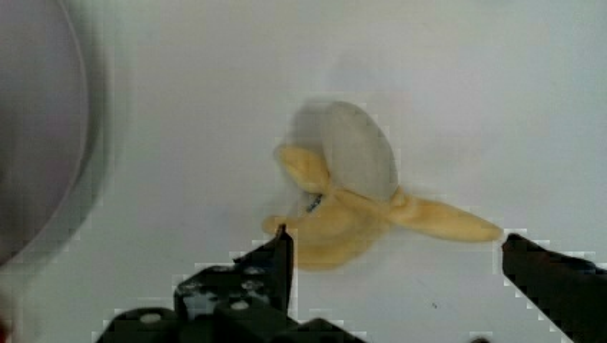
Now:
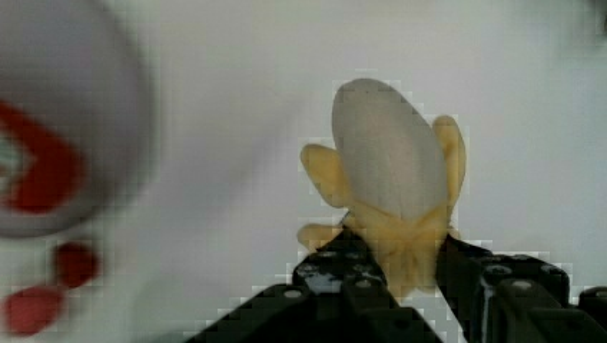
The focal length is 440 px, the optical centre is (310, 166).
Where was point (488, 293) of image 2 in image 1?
on the gripper
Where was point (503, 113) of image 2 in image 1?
[556, 67]
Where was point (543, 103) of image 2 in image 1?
out of view
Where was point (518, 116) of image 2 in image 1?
[579, 71]
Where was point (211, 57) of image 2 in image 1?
out of view
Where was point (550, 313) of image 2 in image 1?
on the gripper
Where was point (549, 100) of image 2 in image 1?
out of view
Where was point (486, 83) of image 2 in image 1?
[532, 23]
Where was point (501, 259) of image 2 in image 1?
on the gripper
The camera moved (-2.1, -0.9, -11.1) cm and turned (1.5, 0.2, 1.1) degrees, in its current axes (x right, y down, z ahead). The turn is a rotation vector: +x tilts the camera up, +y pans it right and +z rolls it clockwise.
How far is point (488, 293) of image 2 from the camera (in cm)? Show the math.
In image 1: it moves with the camera, so can't triangulate
Estimated depth ≈ 12.3 cm
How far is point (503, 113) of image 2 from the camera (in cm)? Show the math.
In image 1: (556, 67)
Lens distortion: small
Corrected for the turn = (556, 67) rotated by (-1.5, -0.2, -1.1) degrees = (551, 75)
Disparity in x = 551 − 503 = 48 px
Pixels from centre = 551 − 310 = 241 px
Depth = (focal length × move right − pixels from centre × move ahead) / disparity = (440 × (-2.1) − 241 × (-11.1)) / 48 = (-924 − (-2675.1)) / 48 = 1751.1 / 48 = 36.5 cm
